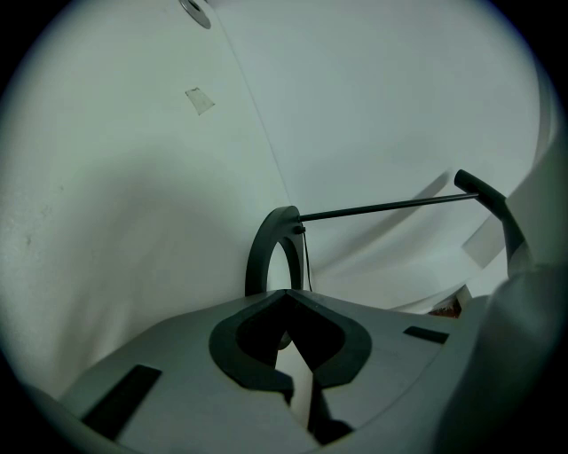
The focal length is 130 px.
- Measure the straight-line distance from the point at (257, 261) to the point at (359, 215). Report lengths in cm.
- My estimate is 26.7 centimeters.
- Camera-to-point at (351, 134) range (cm)?
- I'd estimate 18.7 centimeters.
- Between the point at (351, 134) and the point at (250, 171), how far is it (cm)?
- Estimated: 18.5 centimeters.
- What's the depth of the point at (325, 197) in this frame (cm)?
- 27.0 centimeters.
- Which lies at the greater depth: the point at (359, 215) or the point at (237, 118)?
- It's the point at (359, 215).
- does the point at (227, 214) sit closer to the lens than the point at (250, 171) does
(yes/no)
- yes
